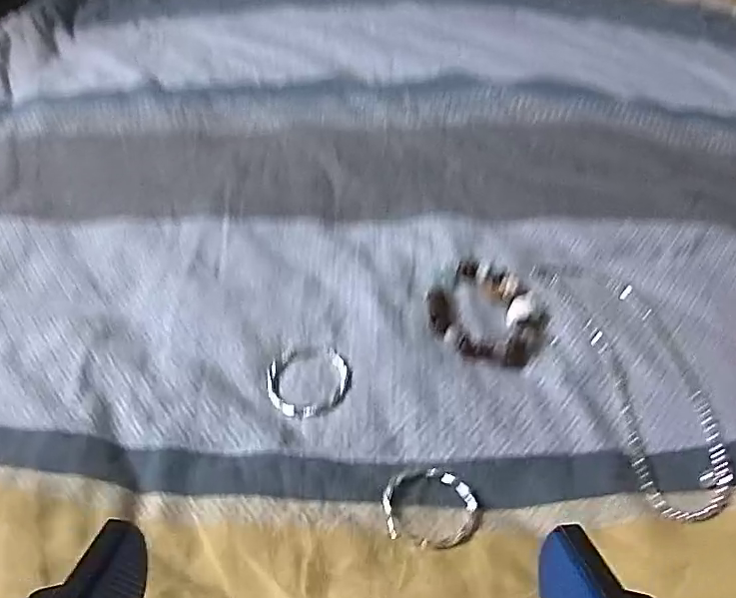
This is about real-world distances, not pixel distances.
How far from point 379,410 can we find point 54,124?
0.460 m

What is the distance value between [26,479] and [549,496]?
0.232m

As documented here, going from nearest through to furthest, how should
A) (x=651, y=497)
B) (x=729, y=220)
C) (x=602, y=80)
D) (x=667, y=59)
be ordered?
(x=651, y=497)
(x=729, y=220)
(x=602, y=80)
(x=667, y=59)

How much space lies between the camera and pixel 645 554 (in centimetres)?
22.3

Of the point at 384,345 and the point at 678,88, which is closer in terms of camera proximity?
the point at 384,345

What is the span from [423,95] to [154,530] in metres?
0.461

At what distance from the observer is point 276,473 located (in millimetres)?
256

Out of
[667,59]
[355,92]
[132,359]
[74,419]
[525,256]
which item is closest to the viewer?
[74,419]

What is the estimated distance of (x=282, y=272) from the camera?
35.6cm

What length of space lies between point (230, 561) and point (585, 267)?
0.871 ft

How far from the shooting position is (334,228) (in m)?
0.393

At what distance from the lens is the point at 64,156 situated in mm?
478

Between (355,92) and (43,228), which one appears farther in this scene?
(355,92)

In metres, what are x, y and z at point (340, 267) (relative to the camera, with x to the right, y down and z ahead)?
(-0.016, -0.019, 0.360)

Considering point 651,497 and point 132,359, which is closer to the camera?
point 651,497

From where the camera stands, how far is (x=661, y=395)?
285 mm

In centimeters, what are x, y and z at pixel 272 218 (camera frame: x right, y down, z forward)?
(-6.3, -5.4, 40.1)

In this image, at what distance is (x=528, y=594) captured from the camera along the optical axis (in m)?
0.213

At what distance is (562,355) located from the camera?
0.306 m

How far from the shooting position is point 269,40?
70.1 centimetres

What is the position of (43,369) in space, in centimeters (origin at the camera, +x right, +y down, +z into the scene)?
(-16.9, 3.4, 28.8)

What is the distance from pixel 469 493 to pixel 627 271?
0.192 meters

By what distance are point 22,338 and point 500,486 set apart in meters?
0.262
